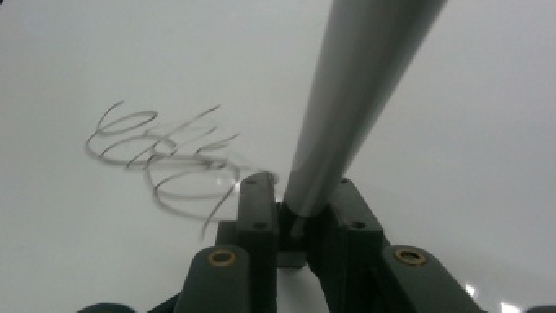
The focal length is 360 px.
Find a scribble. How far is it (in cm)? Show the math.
Position in the image: (154, 147)
Edges: (149, 187), (205, 110)
Span in the image = √((205 - 149)² + (187 - 110)²) = 95 px
Actual span ≈ 4.0 cm
Depth = focal length × actual span / span in the image = 360 × 4.0 / 95 = 15.2 cm
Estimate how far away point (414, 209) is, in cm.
11.1
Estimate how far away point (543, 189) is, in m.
0.101
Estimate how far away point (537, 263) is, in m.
0.096
